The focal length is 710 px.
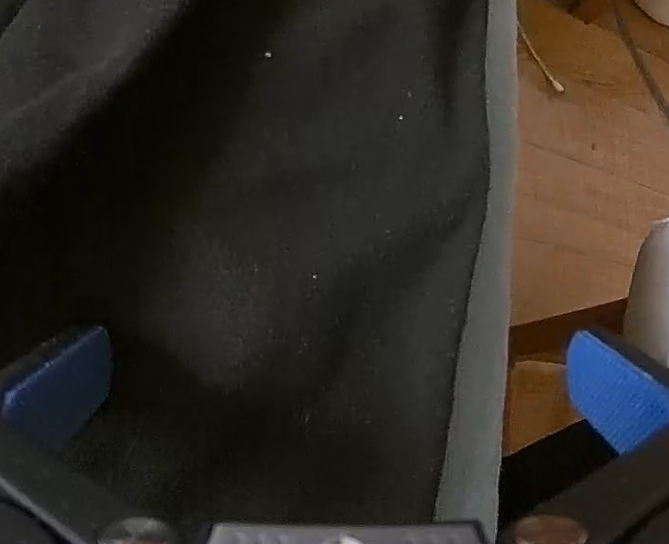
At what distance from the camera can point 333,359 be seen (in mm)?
189

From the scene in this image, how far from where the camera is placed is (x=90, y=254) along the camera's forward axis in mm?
160

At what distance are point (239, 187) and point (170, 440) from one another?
0.069 meters

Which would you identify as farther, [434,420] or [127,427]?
[434,420]

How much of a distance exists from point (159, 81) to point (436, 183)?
3.49 inches

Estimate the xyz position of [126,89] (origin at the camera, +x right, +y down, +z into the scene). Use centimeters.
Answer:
(-5.3, -4.5, 16.7)

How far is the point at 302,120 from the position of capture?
0.658 ft

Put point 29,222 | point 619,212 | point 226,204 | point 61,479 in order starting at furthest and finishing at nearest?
point 619,212 → point 226,204 → point 29,222 → point 61,479

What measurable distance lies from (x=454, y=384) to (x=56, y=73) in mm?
140

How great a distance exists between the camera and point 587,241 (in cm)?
117.3

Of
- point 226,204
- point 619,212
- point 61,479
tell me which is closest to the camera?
point 61,479

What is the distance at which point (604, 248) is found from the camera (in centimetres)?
118.6

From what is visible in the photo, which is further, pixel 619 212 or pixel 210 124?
pixel 619 212

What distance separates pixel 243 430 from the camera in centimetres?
17.4

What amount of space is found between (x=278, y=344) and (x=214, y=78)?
0.075 metres

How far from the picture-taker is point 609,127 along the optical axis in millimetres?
1267

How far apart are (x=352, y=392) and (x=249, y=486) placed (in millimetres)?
38

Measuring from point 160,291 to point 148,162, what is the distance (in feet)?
0.107

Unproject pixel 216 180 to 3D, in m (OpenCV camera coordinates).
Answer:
(-0.031, -0.024, 0.185)

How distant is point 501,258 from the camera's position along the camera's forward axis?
232 millimetres

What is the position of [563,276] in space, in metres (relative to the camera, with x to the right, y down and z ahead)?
(0.378, 0.014, 1.133)

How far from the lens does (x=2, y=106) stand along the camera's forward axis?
0.514 feet

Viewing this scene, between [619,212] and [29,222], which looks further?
[619,212]
